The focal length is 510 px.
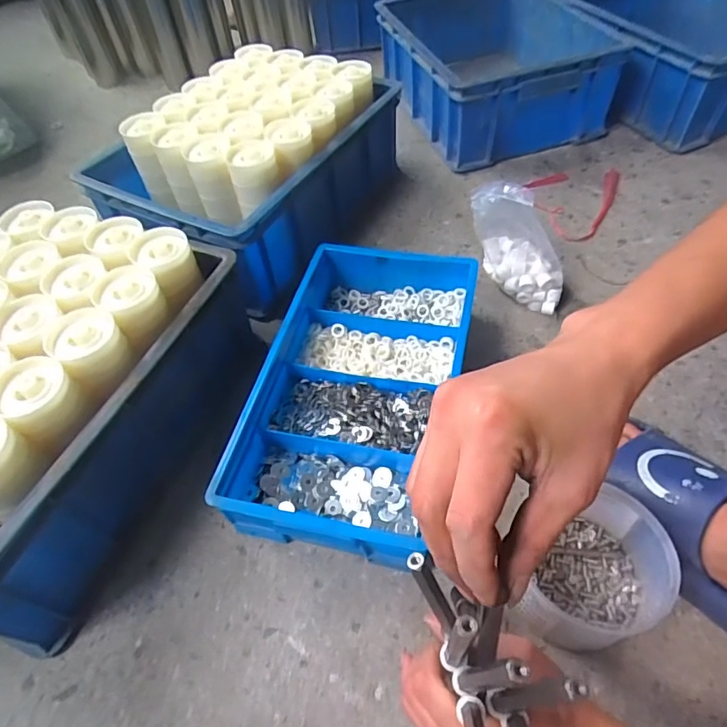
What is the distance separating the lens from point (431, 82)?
0.834 meters

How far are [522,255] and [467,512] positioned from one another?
1.685 feet

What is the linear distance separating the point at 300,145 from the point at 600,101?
1.757 ft

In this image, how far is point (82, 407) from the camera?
17.95 inches

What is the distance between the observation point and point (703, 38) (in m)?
0.920

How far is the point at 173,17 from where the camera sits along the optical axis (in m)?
1.035

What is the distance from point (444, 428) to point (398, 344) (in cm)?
35.6

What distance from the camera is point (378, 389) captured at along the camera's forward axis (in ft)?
1.740

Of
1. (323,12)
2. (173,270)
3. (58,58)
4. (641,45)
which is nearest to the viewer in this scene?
(173,270)

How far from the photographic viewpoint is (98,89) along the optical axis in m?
1.178

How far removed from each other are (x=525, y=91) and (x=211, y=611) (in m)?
0.804

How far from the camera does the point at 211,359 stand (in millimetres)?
583

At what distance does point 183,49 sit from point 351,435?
1.010 m

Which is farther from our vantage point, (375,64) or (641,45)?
(375,64)

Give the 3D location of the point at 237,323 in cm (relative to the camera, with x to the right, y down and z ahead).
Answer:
(-15.3, -4.9, 61.4)

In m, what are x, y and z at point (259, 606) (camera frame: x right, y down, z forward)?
(-0.094, 0.220, 0.461)

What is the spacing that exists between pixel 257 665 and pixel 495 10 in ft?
3.793

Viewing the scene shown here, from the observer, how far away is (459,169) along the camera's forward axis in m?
0.859

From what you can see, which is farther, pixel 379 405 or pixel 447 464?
pixel 379 405

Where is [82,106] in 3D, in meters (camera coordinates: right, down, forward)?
(-0.627, -0.575, 1.135)

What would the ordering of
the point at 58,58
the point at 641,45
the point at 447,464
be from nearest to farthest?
the point at 447,464 → the point at 641,45 → the point at 58,58

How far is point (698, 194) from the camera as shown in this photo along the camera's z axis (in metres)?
0.773
